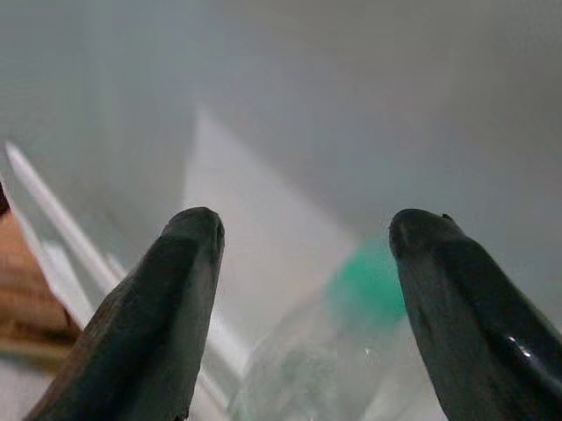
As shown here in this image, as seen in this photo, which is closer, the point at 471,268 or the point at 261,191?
the point at 471,268

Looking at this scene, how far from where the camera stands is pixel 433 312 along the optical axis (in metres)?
0.073

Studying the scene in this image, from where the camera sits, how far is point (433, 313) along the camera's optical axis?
2.86 inches

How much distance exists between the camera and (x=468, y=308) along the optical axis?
0.202 feet

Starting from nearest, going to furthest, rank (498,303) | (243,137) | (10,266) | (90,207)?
(498,303), (243,137), (90,207), (10,266)

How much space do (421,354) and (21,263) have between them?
1.559 feet

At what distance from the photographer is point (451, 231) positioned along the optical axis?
0.263ft

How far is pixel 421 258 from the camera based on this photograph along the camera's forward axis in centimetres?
7.8

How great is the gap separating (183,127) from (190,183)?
1.52 inches

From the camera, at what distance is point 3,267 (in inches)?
16.30

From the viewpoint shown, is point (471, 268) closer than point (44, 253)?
Yes

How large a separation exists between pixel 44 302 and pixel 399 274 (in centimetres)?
50.7

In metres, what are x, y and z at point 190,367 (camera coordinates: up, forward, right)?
(-0.031, 0.067, -0.017)

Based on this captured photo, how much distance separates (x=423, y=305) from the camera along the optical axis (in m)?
0.077

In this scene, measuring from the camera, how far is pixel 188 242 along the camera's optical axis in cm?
7.3

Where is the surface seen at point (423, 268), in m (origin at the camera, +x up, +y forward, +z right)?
(-0.013, 0.077, 0.032)

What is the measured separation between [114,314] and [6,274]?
1.563ft

